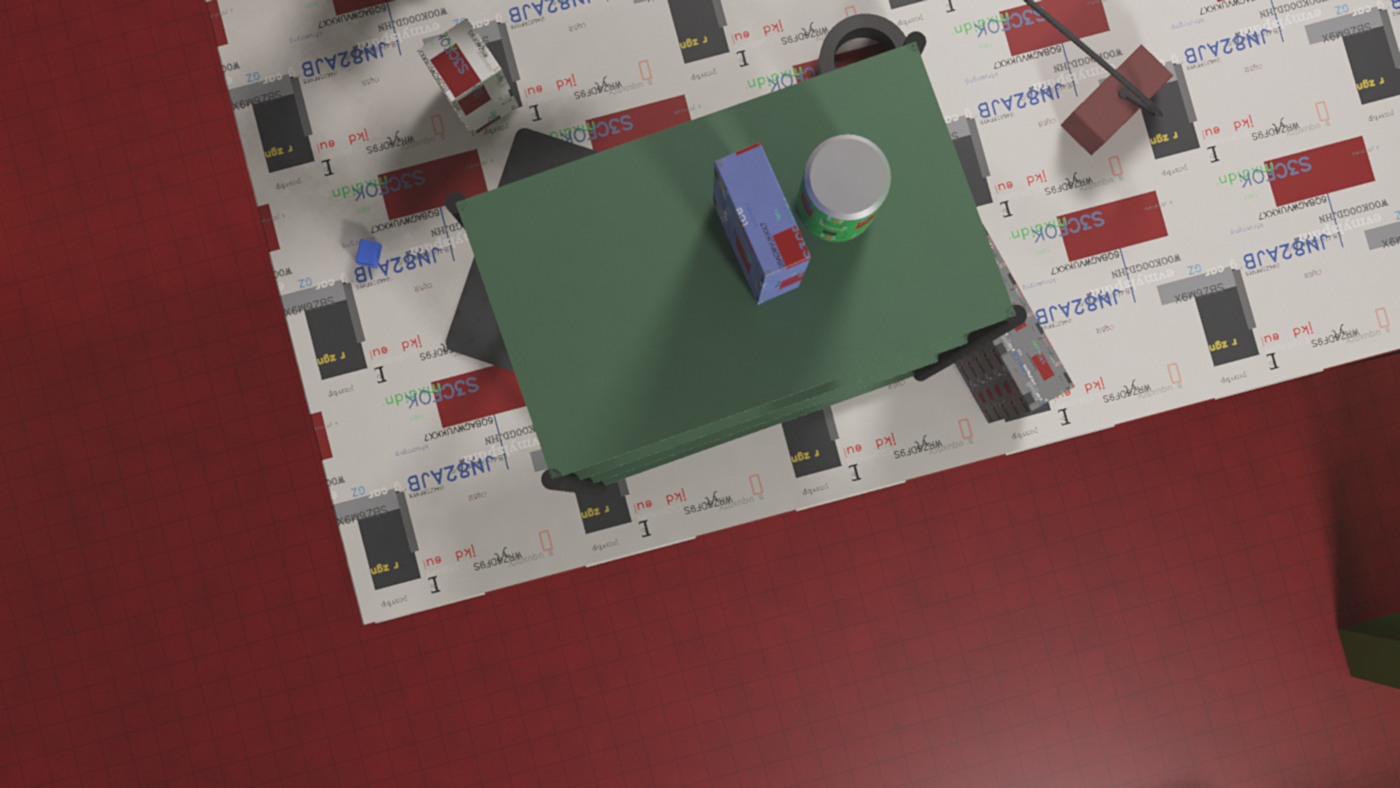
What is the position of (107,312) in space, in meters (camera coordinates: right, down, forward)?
(-0.965, -0.133, 2.959)

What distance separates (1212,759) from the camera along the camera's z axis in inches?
114.61

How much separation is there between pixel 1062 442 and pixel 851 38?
1.00m

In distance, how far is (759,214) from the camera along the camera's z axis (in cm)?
132.4

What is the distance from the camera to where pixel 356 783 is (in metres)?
2.91

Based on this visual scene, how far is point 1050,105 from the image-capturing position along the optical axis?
218.4cm

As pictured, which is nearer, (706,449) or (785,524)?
(706,449)

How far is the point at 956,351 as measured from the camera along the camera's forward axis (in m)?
1.80

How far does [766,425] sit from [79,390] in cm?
135.3

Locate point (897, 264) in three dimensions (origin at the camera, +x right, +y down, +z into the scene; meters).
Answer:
(0.163, -0.107, 1.503)

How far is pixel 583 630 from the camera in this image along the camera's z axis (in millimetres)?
2926

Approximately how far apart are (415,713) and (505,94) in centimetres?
120.8

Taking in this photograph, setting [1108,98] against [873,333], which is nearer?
[873,333]

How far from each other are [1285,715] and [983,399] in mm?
1135

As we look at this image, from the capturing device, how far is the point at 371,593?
2149mm

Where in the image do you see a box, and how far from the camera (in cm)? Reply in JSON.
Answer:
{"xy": [469, 76], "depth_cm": 199.8}

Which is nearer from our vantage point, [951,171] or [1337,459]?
[951,171]

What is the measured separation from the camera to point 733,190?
132.6 cm
